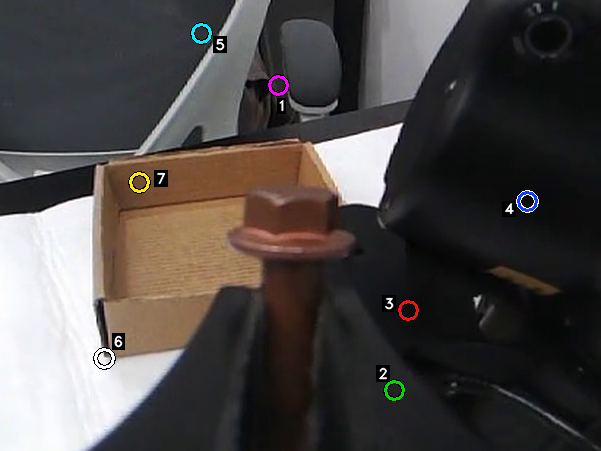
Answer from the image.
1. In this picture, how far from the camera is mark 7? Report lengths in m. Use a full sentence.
From where the picture was taken, mark 7 is about 0.521 metres away.
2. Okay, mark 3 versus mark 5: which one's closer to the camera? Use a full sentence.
The nearer to the camera, of mark 3 and mark 5, is mark 3.
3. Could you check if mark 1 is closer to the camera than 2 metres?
yep
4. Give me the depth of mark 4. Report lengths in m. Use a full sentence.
Relative to the camera, mark 4 sits at a depth of 0.174 metres.
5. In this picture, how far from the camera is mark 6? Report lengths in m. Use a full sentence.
The estimated depth of mark 6 from the camera is 0.403 metres.
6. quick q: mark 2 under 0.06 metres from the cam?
nope
